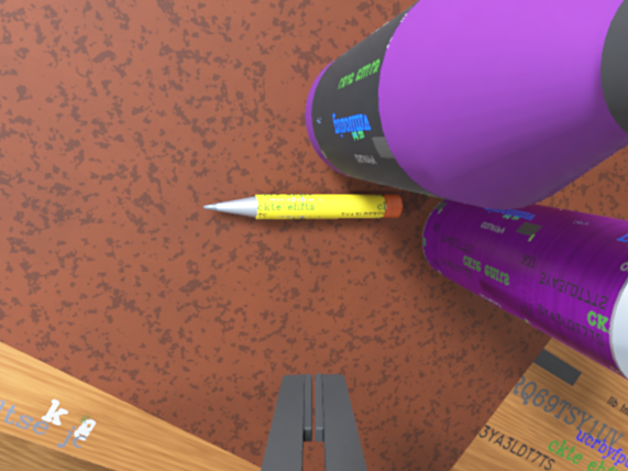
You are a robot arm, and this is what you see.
closer one (the can at pixel (563, 277), the bottle at pixel (498, 86)): the bottle
lens-to-marker at pixel (314, 206) distance: 22.3 cm
pixel (459, 447) depth estimate: 29.5 cm
depth margin pixel (539, 342) over pixel (161, 204): 7.5 cm
pixel (584, 418) distance from lens: 31.7 cm
true distance the can at pixel (563, 277) to the marker at pixel (314, 206): 11.9 cm
depth to pixel (328, 75): 19.1 cm
pixel (136, 461) depth (from camera): 24.3 cm
